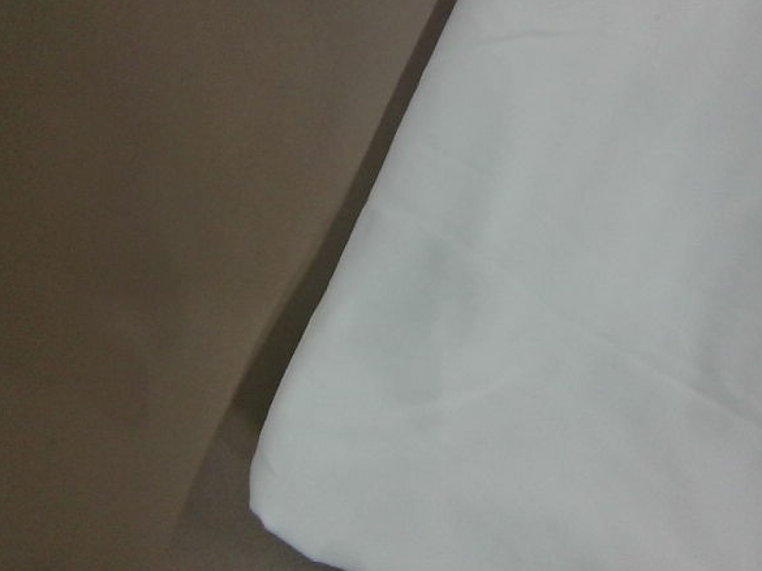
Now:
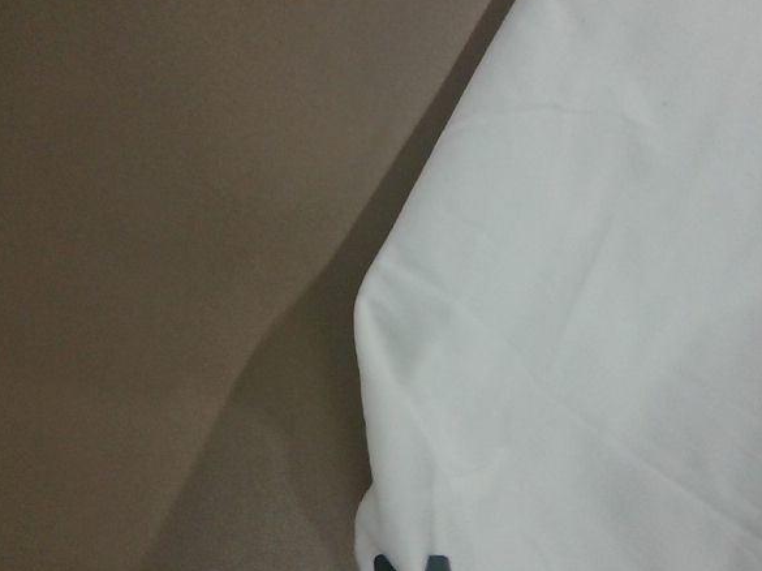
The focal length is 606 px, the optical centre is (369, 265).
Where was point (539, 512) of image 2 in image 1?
[530, 448]
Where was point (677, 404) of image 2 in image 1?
[650, 337]
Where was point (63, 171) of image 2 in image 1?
[51, 184]
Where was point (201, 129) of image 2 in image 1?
[177, 129]
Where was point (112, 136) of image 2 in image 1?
[94, 145]
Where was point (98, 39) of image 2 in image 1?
[67, 52]
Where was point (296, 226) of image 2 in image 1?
[279, 211]
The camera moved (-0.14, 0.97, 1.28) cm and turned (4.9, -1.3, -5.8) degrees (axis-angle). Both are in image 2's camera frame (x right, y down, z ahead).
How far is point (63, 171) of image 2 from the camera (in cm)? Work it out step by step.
Same point in image 1: (51, 184)
Lens distortion: small
Without the rotation = (51, 184) rotated by (-4.9, 1.3, 5.8) degrees = (78, 207)
Shift in y = 207 − 171 = 36 px
Pixels from centre = 207 − 265 = -58 px
Depth = (focal length × move down − pixels from centre × move ahead) / shift = (606 × 0.97 − (-58) × 1.28) / 36 = (587.82 − (-74.24)) / 36 = 662.06 / 36 = 18.4 cm
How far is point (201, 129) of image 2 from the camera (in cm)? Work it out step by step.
Same point in image 1: (177, 129)
Lens distortion: small
Without the rotation = (177, 129) rotated by (-4.9, 1.3, 5.8) degrees = (207, 166)
Shift in y = 166 − 129 = 37 px
Pixels from centre = 166 − 265 = -99 px
Depth = (focal length × move down − pixels from centre × move ahead) / shift = (606 × 0.97 − (-99) × 1.28) / 37 = (587.82 − (-126.72)) / 37 = 714.54 / 37 = 19.3 cm
